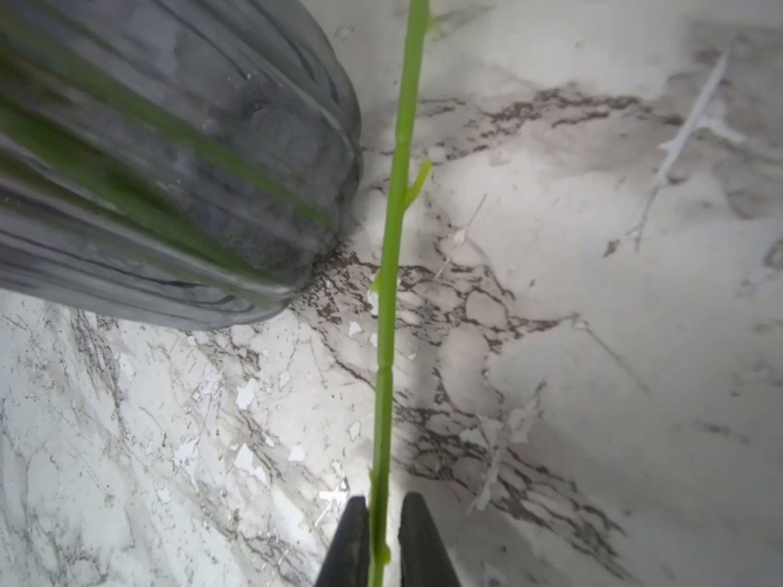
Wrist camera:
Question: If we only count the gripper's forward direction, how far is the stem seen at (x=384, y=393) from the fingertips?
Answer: approximately 25 mm

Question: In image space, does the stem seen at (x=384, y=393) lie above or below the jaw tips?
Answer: above

